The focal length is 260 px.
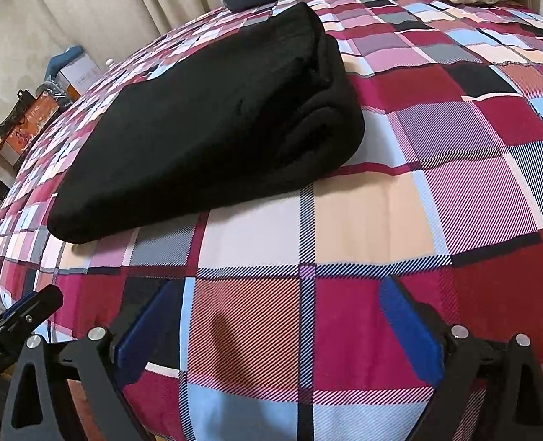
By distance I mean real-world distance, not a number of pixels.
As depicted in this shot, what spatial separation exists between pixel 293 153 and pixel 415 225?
73mm

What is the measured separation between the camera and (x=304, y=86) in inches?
4.63

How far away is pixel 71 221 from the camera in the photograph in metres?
0.17

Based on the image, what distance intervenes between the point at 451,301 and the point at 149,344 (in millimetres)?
121

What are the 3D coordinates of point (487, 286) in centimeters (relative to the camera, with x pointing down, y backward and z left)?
(3.1, -8.1, -9.4)

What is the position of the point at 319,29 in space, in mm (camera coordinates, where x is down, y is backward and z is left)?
(-150, -159, -37)

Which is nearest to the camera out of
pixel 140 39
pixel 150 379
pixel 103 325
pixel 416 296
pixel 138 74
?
pixel 416 296

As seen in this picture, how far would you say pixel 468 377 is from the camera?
0.146 feet

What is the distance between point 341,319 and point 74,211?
0.690 feet

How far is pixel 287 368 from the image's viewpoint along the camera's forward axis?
0.10 metres

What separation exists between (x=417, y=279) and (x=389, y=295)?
0.02 m

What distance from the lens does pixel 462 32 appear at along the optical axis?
0.20m

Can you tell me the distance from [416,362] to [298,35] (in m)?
0.22

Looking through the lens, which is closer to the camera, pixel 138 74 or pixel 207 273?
pixel 207 273

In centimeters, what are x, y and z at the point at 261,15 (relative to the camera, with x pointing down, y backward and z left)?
(-50.4, -48.7, 2.9)

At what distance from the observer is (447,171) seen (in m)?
0.12

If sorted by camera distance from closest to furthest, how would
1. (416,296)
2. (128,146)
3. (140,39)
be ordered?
(416,296), (128,146), (140,39)

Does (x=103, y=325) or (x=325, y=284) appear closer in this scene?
(x=325, y=284)

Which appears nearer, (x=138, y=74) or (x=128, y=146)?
(x=128, y=146)

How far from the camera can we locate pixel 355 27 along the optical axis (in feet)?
0.92

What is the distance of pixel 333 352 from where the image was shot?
9.6 centimetres

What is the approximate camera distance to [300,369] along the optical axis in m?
0.10

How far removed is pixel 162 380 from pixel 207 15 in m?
1.30
